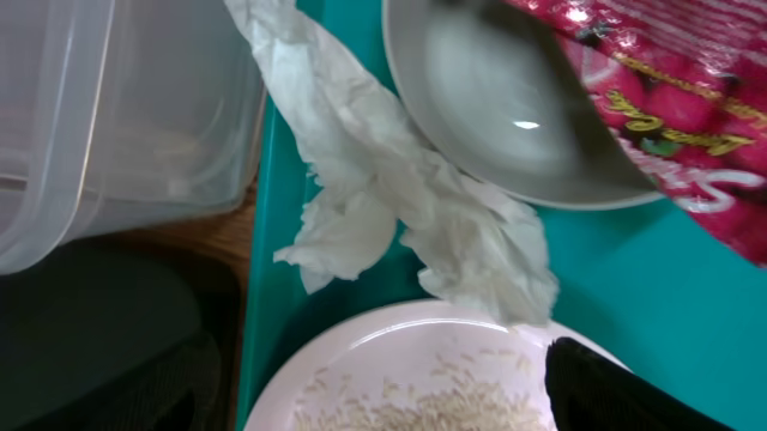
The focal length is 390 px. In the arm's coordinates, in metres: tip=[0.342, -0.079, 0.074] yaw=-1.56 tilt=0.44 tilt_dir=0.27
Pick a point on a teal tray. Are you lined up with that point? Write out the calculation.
Teal tray: pixel (664, 297)
Spot straight below the gripper: (403, 286)
Gap right in the picture ~ 0.108 m
Gap up in the picture ~ 0.000 m
Picture right, in the arm's axes = (cos(yaw), sin(yaw)) = (cos(-1.56), sin(-1.56)) = (0.011, -1.000)
Picture up, in the arm's axes = (-sin(yaw), cos(yaw)) = (1.000, 0.011)
Move = gap right * picture right + gap up * picture up = 0.108 * (0.011, -1.000) + 0.000 * (1.000, 0.011) = (0.001, -0.108) m
New position = tip + move = (0.342, -0.079) + (0.001, -0.108) = (0.343, -0.187) m
Distance to move = sqrt(0.001**2 + (-0.108)**2) = 0.108 m
Lined up (within 0.02 m)? 0.108 >= 0.02, so no
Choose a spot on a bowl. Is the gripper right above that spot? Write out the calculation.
Bowl: pixel (494, 95)
Spot straight below the gripper: (403, 286)
Gap right in the picture ~ 0.037 m
Gap up in the picture ~ 0.083 m
Picture right, in the arm's axes = (cos(yaw), sin(yaw)) = (cos(-1.56), sin(-1.56)) = (0.011, -1.000)
Picture up, in the arm's axes = (-sin(yaw), cos(yaw)) = (1.000, 0.011)
Move = gap right * picture right + gap up * picture up = 0.037 * (0.011, -1.000) + 0.083 * (1.000, 0.011) = (0.083, -0.036) m
New position = tip + move = (0.342, -0.079) + (0.083, -0.036) = (0.425, -0.115) m
Distance to move = sqrt(0.083**2 + (-0.036)**2) = 0.090 m
Lined up (within 0.02 m)? 0.090 >= 0.02, so no
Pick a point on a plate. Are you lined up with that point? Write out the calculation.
Plate: pixel (416, 364)
Spot straight below the gripper: (403, 286)
Gap right in the picture ~ 0.007 m
Gap up in the picture ~ -0.033 m
Picture right, in the arm's axes = (cos(yaw), sin(yaw)) = (cos(-1.56), sin(-1.56)) = (0.011, -1.000)
Picture up, in the arm's axes = (-sin(yaw), cos(yaw)) = (1.000, 0.011)
Move = gap right * picture right + gap up * picture up = 0.007 * (0.011, -1.000) + (-0.033) * (1.000, 0.011) = (-0.033, -0.007) m
New position = tip + move = (0.342, -0.079) + (-0.033, -0.007) = (0.309, -0.086) m
Distance to move = sqrt((-0.033)**2 + (-0.007)**2) = 0.034 m
Lined up (within 0.02 m)? 0.034 >= 0.02, so no
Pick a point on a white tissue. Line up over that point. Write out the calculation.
White tissue: pixel (387, 180)
Spot straight below the gripper: (403, 286)
Gap right in the picture ~ -0.003 m
Gap up in the picture ~ 0.045 m
Picture right, in the arm's axes = (cos(yaw), sin(yaw)) = (cos(-1.56), sin(-1.56)) = (0.011, -1.000)
Picture up, in the arm's axes = (-sin(yaw), cos(yaw)) = (1.000, 0.011)
Move = gap right * picture right + gap up * picture up = -0.003 * (0.011, -1.000) + 0.045 * (1.000, 0.011) = (0.045, 0.003) m
New position = tip + move = (0.342, -0.079) + (0.045, 0.003) = (0.387, -0.076) m
Distance to move = sqrt(0.045**2 + 0.003**2) = 0.045 m
Lined up to begin with (within 0.02 m)? 0.045 >= 0.02, so no
